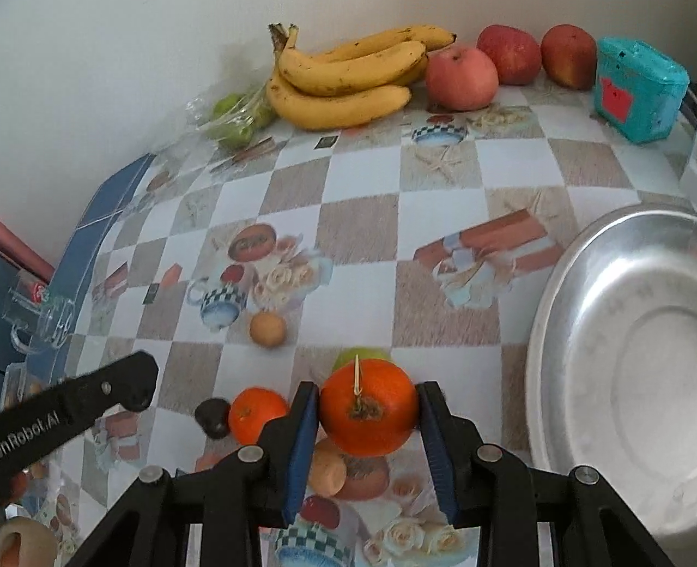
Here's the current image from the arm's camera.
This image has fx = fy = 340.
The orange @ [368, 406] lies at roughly 0.105 m from the camera.
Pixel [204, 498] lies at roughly 0.065 m from the camera.
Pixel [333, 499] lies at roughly 0.166 m from the camera.
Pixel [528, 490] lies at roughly 0.057 m from the camera.
